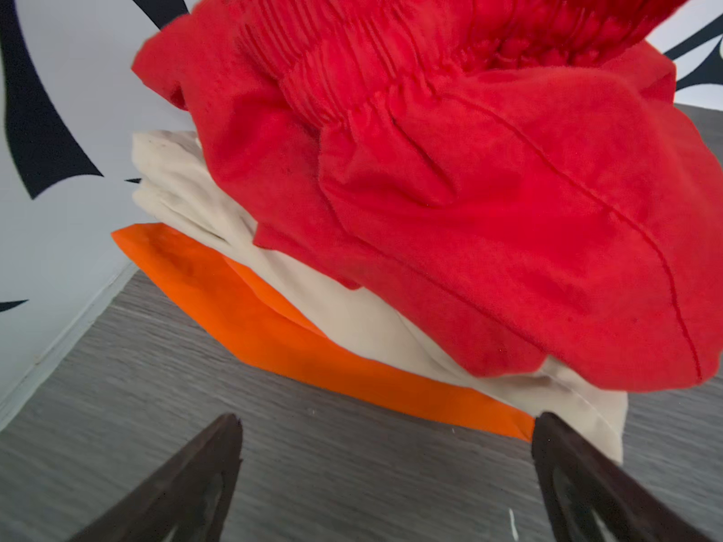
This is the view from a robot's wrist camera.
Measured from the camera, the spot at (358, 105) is 3.7 inches away.
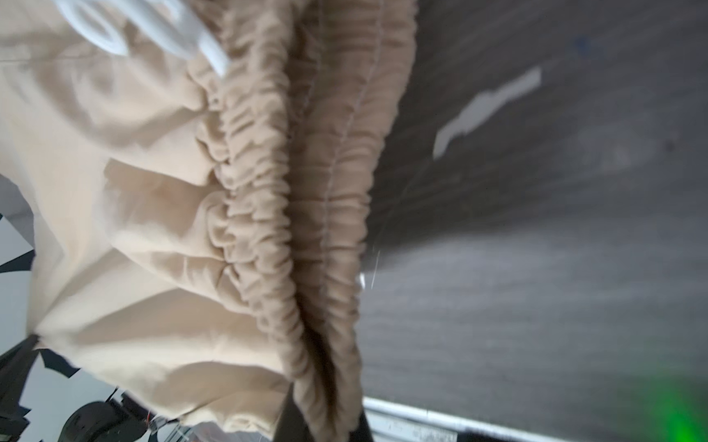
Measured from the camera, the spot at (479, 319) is 4.8 inches away.
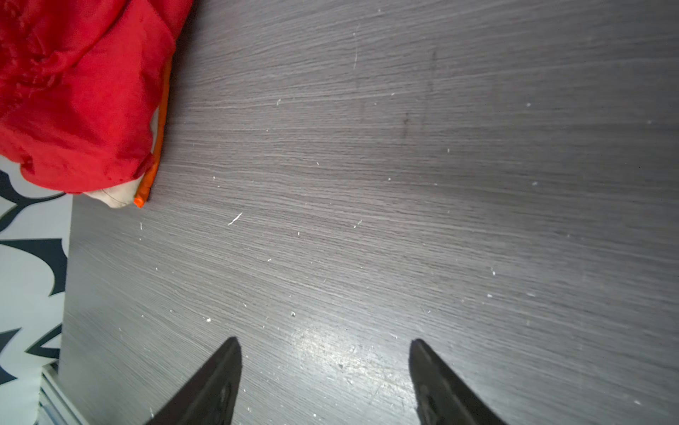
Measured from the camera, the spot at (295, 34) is 9.0 inches away.
